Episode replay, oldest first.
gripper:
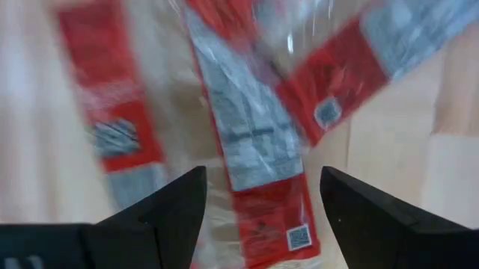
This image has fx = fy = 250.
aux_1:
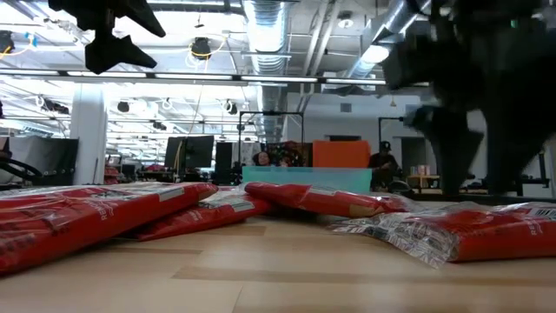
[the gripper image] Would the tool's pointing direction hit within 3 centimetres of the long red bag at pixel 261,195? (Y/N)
Y.

